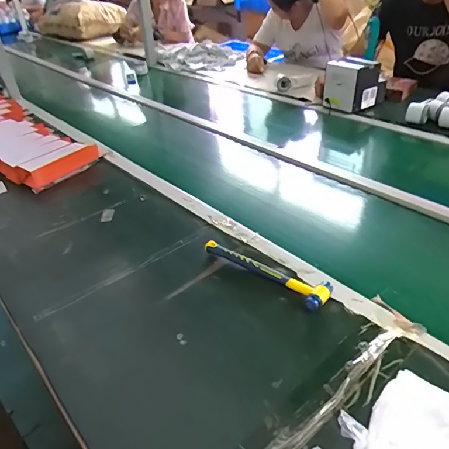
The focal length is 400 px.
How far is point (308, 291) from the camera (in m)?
0.682
